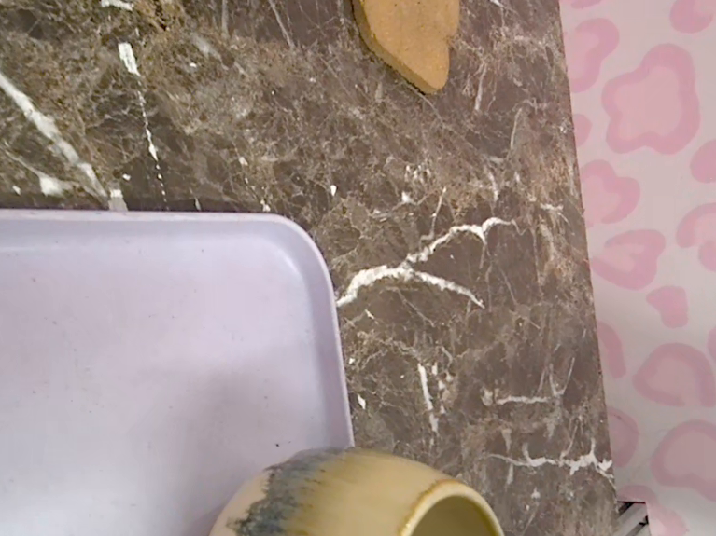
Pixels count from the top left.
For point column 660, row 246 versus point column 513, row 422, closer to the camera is point column 513, row 422.
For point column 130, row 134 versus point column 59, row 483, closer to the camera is point column 59, row 483.
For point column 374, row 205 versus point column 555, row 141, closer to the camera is point column 374, row 205.
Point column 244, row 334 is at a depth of 25.5 centimeters.
